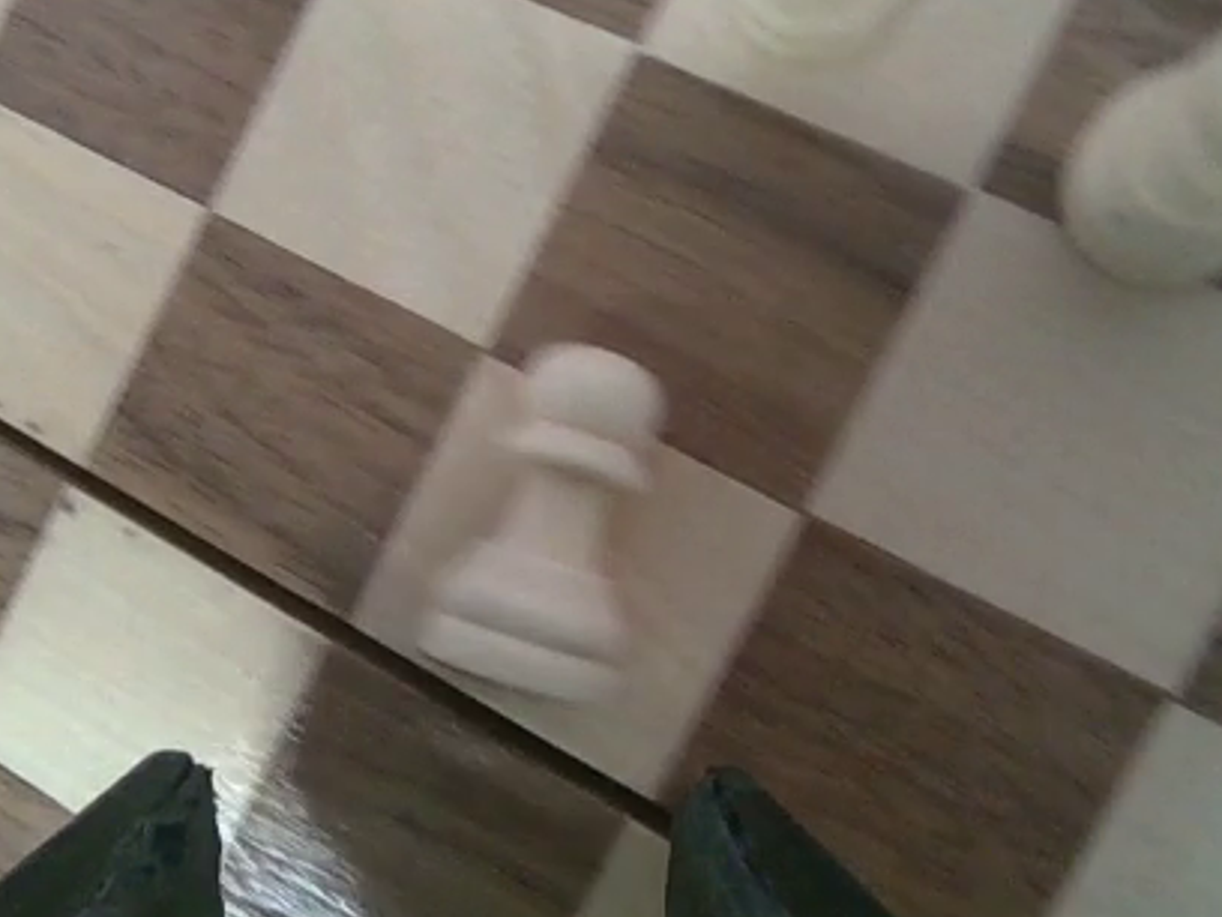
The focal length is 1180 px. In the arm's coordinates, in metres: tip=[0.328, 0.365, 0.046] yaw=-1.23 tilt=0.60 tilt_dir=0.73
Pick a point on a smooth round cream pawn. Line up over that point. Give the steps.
Smooth round cream pawn: at (522, 612)
Where the gripper would land: (480, 787)
Gap right in the image ≈ 0.004 m
Gap up in the image ≈ 0.015 m
Image right, in the arm's axes = (cos(yaw), sin(yaw)) = (cos(-1.23), sin(-1.23)) = (0.334, -0.942)
Image up, in the arm's axes = (-sin(yaw), cos(yaw)) = (0.942, 0.334)
Move = gap right × image right + gap up × image up = 0.004 × (0.334, -0.942) + 0.015 × (0.942, 0.334) = (0.015, 0.001) m
Goal = tip + move = (0.328, 0.365) + (0.015, 0.001) = (0.343, 0.366) m
Distance to move = √(0.015² + 0.001²) = 0.015 m
Already lined up (within 0.02 m)? 0.015 < 0.02, so yes
